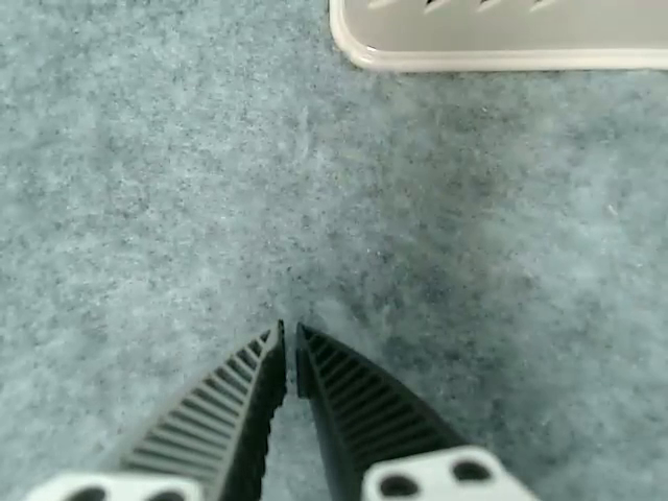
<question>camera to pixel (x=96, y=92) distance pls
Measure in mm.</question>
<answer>139 millimeters.</answer>
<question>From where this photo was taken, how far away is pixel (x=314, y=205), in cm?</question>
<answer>13 centimeters.</answer>
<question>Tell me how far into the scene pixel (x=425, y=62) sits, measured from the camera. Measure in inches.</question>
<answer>5 inches.</answer>
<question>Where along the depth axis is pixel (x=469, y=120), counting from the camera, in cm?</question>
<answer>14 centimeters.</answer>
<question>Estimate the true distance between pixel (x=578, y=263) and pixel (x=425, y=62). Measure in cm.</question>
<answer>7 centimeters.</answer>
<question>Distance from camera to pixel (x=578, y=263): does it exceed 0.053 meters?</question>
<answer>Yep.</answer>
